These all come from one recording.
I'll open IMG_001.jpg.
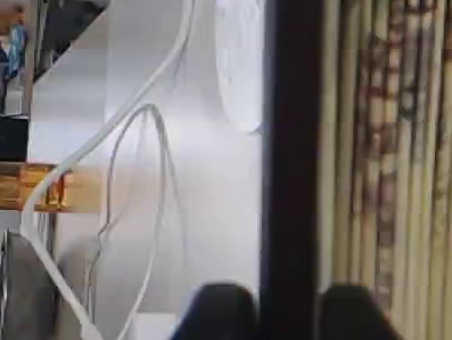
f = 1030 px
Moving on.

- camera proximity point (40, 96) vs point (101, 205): Point (101, 205).
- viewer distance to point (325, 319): 10.5 centimeters.
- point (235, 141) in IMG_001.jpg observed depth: 58.5 centimeters.
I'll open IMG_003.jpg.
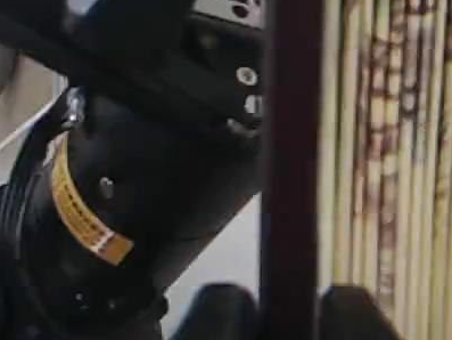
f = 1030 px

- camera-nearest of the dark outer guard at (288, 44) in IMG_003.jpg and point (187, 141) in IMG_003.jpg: The dark outer guard at (288, 44) in IMG_003.jpg.
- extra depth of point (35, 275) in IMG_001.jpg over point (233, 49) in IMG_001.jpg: 103.9 centimeters.
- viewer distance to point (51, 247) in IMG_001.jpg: 148.7 centimeters.
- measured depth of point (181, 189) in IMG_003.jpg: 27.0 centimeters.
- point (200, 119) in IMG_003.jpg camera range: 24.5 centimeters.
